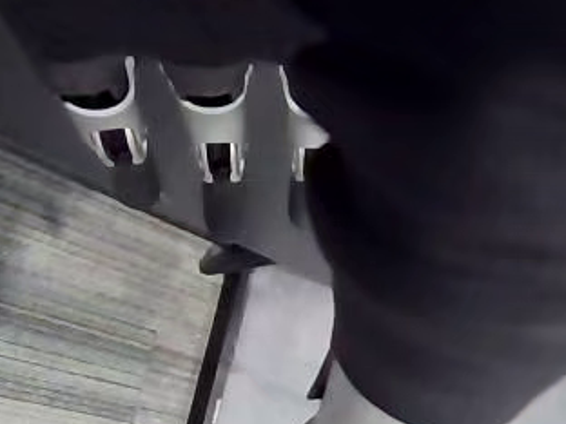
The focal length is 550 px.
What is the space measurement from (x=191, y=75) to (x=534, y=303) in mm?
90

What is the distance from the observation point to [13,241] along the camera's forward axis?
0.596m

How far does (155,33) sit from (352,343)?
5.8 centimetres

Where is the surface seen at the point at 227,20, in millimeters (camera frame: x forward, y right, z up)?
(83, -8, 26)

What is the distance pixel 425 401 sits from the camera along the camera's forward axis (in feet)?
0.283

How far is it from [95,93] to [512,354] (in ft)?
0.304

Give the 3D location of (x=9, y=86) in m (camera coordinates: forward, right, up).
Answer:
(0.216, -0.101, 0.045)

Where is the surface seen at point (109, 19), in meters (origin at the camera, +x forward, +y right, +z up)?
(0.089, -0.026, 0.028)

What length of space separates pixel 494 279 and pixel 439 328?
0.038ft

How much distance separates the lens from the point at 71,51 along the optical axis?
96mm

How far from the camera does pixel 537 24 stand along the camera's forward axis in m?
0.054

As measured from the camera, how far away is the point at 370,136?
71mm

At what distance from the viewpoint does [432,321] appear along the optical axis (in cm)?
7.5

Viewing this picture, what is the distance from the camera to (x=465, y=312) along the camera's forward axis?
2.80 inches

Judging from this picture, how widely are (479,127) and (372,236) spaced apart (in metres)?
0.022

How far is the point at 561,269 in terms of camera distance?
62 millimetres

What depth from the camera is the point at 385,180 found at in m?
0.071
